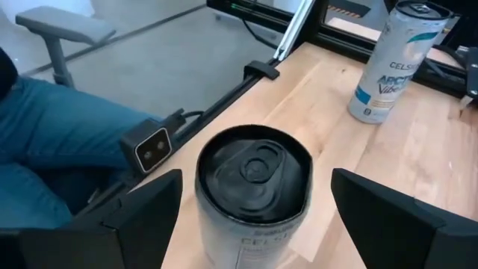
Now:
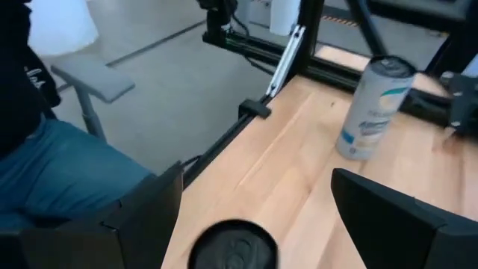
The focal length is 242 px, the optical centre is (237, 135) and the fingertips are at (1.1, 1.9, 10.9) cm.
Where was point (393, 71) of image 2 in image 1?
[423, 14]
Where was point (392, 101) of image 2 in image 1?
[419, 51]
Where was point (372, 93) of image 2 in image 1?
[397, 40]
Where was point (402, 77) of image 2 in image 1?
[433, 19]
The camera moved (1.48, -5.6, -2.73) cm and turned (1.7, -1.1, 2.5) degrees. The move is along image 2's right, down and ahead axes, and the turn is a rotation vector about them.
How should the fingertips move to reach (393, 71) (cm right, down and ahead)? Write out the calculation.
Match in image 1: (423, 14)
Lens distortion: small
Without the rotation = (423, 14) rotated by (-1.7, 1.1, -2.5) degrees = (422, 13)
Disparity in y = 13 − 71 = -58 px
Pixels from centre = 13 − 135 = -122 px
Depth = (focal length × move down − pixels from centre × move ahead) / disparity = (242 × (-5.6) − (-122) × (-2.73)) / (-58) = (-1355.2 − 333.06) / (-58) = -1688.26 / (-58) = 29.1 cm
Right of the camera ≈ 19.0 cm
Down from the camera ≈ -7.8 cm
Offset = (right, down, depth) − fingertips = (19.0, -7.8, 29.1) − (1.1, 1.9, 10.9) = (17.9, -9.7, 18.2) cm
Would the fingertips close on that exact spot? no
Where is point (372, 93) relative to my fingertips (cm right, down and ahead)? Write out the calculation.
Match in image 1: (397, 40)
Lens distortion: small
Without the rotation = (397, 40) rotated by (-1.7, 1.1, -2.5) degrees = (398, 40)
Disparity in y = 40 − 93 = -53 px
Pixels from centre = 40 − 135 = -95 px
Depth = (focal length × move down − pixels from centre × move ahead) / disparity = (242 × (-5.6) − (-95) × (-2.73)) / (-53) = (-1355.2 − 259.35) / (-53) = -1614.55 / (-53) = 30.5 cm
Right of the camera ≈ 17.2 cm
Down from the camera ≈ -5.4 cm
Offset = (right, down, depth) − fingertips = (17.2, -5.4, 30.5) − (1.1, 1.9, 10.9) = (16.1, -7.3, 19.6) cm
Would the fingertips close on that exact spot? no
